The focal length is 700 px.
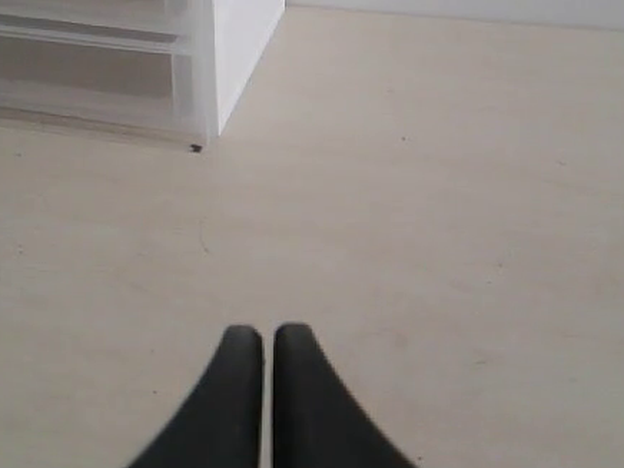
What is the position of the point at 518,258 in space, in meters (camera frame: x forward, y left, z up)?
(0.394, -0.112, -0.013)

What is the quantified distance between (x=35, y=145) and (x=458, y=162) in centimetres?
28.0

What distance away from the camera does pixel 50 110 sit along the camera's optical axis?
0.483 meters

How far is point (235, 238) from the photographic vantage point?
1.304 feet

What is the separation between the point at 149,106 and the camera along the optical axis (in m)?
0.465

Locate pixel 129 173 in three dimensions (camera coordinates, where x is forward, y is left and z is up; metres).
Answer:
(0.441, 0.116, 0.038)

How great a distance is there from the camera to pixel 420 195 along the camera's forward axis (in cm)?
43.5

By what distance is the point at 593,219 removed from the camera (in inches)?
16.61

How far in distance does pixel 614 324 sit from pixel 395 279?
0.351 feet

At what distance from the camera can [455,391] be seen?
1.068 ft

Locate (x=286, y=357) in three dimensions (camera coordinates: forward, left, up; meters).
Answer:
(0.105, 0.004, -0.018)

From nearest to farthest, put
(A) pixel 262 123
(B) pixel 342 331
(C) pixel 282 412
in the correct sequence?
(C) pixel 282 412
(B) pixel 342 331
(A) pixel 262 123

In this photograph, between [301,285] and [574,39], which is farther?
[574,39]

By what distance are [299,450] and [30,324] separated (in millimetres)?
297

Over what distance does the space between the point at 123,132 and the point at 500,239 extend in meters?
0.255

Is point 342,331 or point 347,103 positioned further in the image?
point 347,103

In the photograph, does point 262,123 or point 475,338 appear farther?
point 262,123

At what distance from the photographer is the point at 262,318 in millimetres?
354

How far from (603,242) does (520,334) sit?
0.304 feet

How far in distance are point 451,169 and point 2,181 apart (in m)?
0.283

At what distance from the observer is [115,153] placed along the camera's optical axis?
1.498 feet

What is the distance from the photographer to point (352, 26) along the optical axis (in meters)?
0.621

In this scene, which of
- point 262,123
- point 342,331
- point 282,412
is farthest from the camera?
point 262,123
